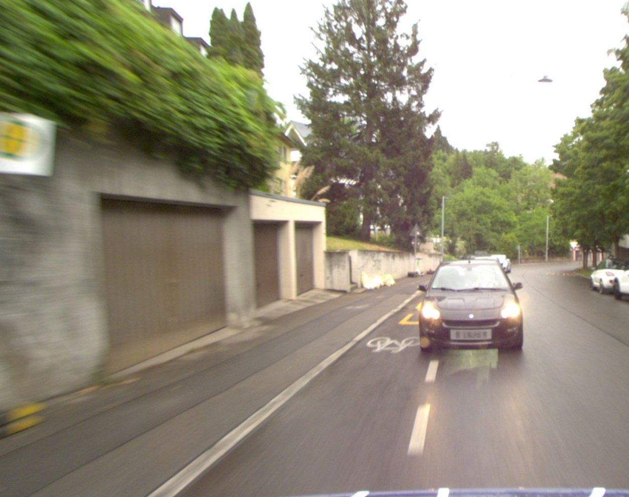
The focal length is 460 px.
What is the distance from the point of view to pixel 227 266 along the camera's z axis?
31.8ft

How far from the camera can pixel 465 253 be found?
63224 mm

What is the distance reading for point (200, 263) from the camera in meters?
8.90

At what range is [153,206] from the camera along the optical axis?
7348 millimetres

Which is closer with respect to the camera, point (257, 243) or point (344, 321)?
point (344, 321)

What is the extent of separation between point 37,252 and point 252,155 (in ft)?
12.5

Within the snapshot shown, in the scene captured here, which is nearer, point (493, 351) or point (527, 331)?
point (493, 351)

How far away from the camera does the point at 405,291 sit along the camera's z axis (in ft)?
60.1

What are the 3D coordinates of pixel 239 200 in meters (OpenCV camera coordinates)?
(-1.27, -0.92, 9.75)

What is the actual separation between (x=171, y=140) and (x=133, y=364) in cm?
311

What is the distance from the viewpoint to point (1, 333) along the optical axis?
17.2 ft

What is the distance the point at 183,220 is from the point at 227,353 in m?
2.30

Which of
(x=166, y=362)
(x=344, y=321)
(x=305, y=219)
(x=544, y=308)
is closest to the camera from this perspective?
(x=166, y=362)

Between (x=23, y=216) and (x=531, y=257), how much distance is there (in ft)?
254

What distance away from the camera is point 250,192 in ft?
32.2

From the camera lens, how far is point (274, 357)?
7962 millimetres

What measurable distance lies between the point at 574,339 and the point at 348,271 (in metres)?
9.49

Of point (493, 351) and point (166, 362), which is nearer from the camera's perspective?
point (493, 351)

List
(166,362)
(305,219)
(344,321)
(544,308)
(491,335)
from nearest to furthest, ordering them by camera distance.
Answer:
(491,335), (166,362), (344,321), (544,308), (305,219)

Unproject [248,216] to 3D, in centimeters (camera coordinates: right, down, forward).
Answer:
(-116, -63, 1015)

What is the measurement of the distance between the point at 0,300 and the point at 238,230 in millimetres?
4995

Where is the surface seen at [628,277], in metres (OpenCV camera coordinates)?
(10.08, 0.93, 12.69)

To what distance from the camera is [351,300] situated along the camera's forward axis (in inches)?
604
